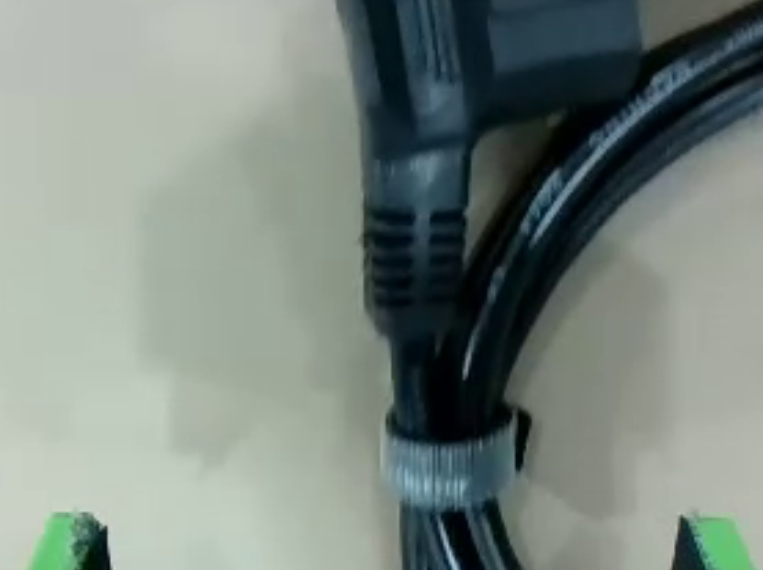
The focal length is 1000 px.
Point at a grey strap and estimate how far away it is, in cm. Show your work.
Pixel: (436, 475)
Edge pixels: (381, 468), (518, 458)
Size in pixels = √((518 - 381)² + (468 - 458)²) = 137 px
True size ≈ 2.1 cm
Distance = focal length · true size / size in pixels = 1000 · 2.1 / 137 = 15.3 cm
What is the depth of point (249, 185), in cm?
15.5
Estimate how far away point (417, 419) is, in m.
0.144
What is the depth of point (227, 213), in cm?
15.6
